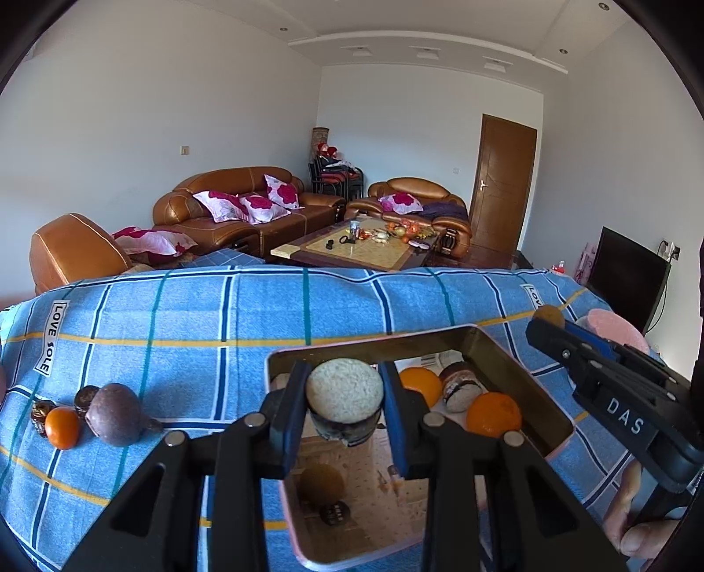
**Question:** Compute the depth of the surface at <147, 139> in camera coordinates. Roughly is fine. Reply in plain English.
**Answer:** Measured from the camera, the surface at <147, 139> is 1.5 meters away.

**Question:** How far from the camera would you say the surface at <168, 165> is? Roughly is fine. Reply in plain English.
**Answer:** From the viewpoint of this photo, the surface at <168, 165> is 1.8 meters away.

**Question:** Determine whether the surface at <234, 140> is positioned farther from the camera than the surface at <416, 172>. (yes/no)
**Answer:** no

**Question:** Please tell me the depth of the surface at <292, 275> as seen from the camera. Roughly is fine. Reply in plain English.
**Answer:** The z-distance from the camera to the surface at <292, 275> is 0.3 meters.

**Question:** Which lies at the greater depth: the surface at <536, 247> or the surface at <250, 377>? Reply in plain English.
**Answer:** Given the surface at <536, 247> and the surface at <250, 377>, the farther one from the lens is the surface at <536, 247>.

